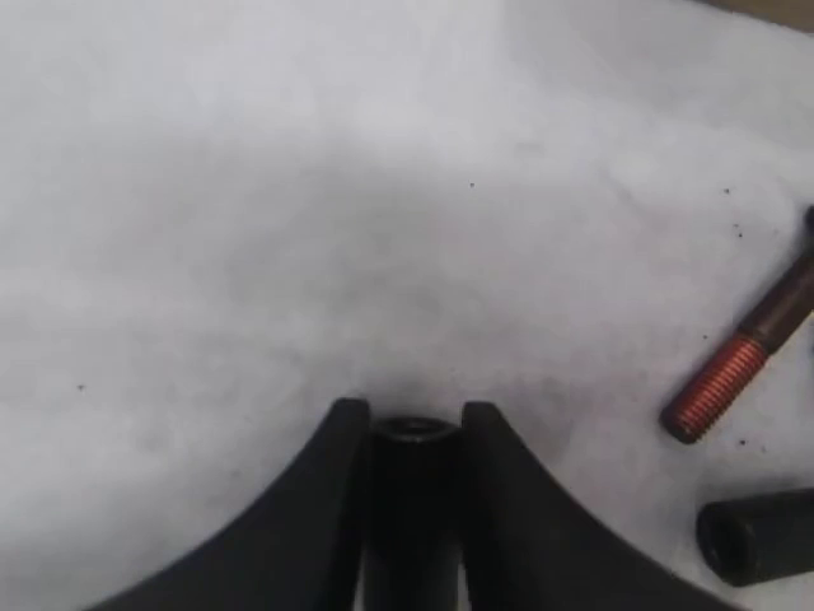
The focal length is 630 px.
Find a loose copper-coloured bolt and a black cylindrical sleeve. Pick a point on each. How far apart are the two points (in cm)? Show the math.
Loose copper-coloured bolt: at (751, 358), depth ≈ 14.2 cm
Black cylindrical sleeve: at (410, 511), depth ≈ 10.2 cm
Gap across the image ≈ 7.9 cm
Depth gap = 14.2 − 10.2 = 4.0 cm
Distance = √(gap across the image² + depth gap²) = √(7.9² + 4.0²) = 8.9 cm
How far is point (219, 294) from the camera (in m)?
0.120
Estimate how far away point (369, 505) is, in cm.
10.6
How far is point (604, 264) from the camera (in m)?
0.143
